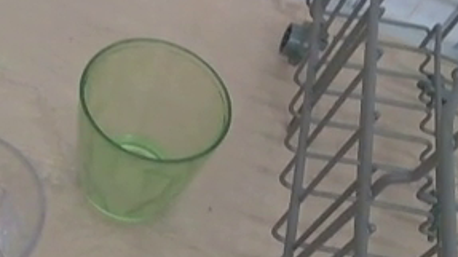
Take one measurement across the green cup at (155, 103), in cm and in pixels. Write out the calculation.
Actual size ≈ 10.3 cm
Edge pixels: (155, 39), (155, 214)
Size in pixels = 214 - 39 = 175 px
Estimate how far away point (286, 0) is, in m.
0.549
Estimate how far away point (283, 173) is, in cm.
44.3
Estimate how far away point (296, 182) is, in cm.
41.2
